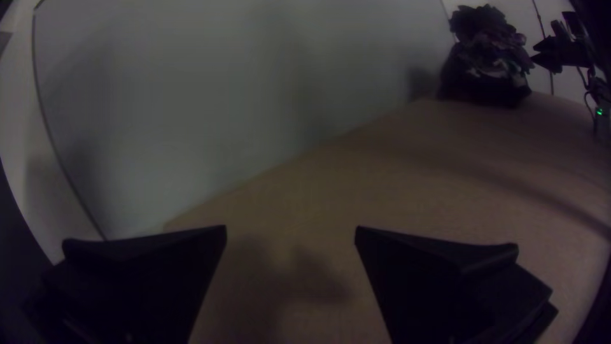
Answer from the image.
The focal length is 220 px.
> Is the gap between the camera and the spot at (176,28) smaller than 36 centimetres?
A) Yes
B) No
B
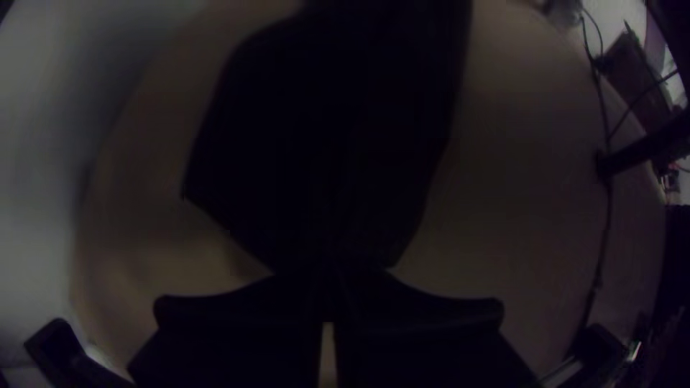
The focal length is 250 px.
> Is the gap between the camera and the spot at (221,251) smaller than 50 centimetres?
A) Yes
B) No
A
